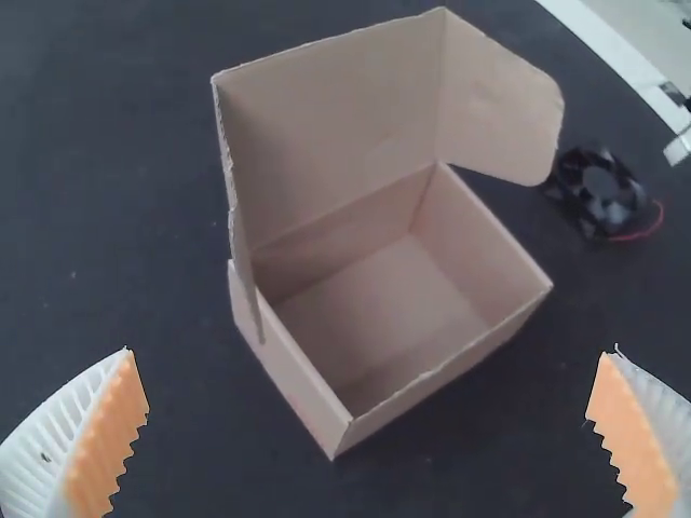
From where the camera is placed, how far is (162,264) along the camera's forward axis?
0.447 meters

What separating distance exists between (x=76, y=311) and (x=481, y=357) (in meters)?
0.314

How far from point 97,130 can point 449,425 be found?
16.48 inches

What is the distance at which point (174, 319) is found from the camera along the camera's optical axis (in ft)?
1.391

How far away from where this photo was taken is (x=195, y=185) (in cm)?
49.4

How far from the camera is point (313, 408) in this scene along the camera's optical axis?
0.353 meters

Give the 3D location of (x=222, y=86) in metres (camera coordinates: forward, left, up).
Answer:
(0.269, 0.072, 0.089)

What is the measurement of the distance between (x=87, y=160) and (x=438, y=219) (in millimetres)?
324

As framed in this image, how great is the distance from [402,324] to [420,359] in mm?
32

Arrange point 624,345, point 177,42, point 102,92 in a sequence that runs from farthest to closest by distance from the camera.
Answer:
1. point 177,42
2. point 102,92
3. point 624,345

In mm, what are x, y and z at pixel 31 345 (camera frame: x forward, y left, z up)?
(386, 264, -59)

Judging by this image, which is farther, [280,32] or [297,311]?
[280,32]

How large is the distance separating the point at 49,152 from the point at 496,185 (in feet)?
1.437

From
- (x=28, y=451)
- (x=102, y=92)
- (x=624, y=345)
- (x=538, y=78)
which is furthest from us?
(x=102, y=92)

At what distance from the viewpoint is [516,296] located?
41.8cm

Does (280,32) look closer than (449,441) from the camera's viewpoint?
No

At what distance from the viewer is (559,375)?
457 mm

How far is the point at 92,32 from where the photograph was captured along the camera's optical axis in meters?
0.589

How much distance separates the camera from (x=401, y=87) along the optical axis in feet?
1.140

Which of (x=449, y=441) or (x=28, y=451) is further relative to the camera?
(x=449, y=441)

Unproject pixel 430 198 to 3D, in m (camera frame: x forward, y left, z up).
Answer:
(0.446, -0.043, 0.054)

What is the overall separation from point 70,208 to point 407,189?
291 mm

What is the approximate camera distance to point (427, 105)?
14.59 inches
